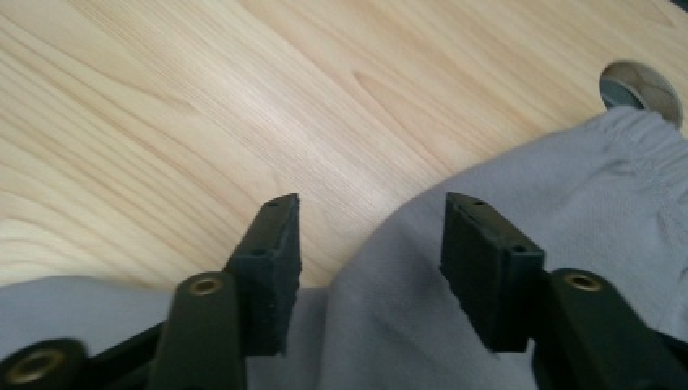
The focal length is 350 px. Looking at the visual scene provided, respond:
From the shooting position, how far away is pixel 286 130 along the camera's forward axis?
0.16 m

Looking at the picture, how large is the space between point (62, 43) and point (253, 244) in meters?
0.15

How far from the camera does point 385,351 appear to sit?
116mm

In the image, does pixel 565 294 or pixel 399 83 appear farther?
pixel 399 83

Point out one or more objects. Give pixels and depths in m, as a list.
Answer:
- gathered elastic waistband [641, 134]: 0.182 m

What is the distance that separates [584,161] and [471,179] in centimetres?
6.4

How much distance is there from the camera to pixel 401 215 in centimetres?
14.4

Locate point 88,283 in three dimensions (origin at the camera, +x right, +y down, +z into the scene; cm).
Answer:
(-9.0, 3.1, 12.4)

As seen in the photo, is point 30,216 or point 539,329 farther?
point 30,216

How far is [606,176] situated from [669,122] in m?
0.06

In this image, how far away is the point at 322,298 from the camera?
0.404 feet

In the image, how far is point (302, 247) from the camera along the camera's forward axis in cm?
14.1

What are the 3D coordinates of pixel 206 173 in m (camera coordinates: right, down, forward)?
(-0.056, -0.009, 0.145)

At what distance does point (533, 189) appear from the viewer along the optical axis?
16.4cm

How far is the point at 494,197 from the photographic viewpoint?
159 millimetres

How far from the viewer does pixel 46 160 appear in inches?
5.37

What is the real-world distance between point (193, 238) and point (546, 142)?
0.544 feet
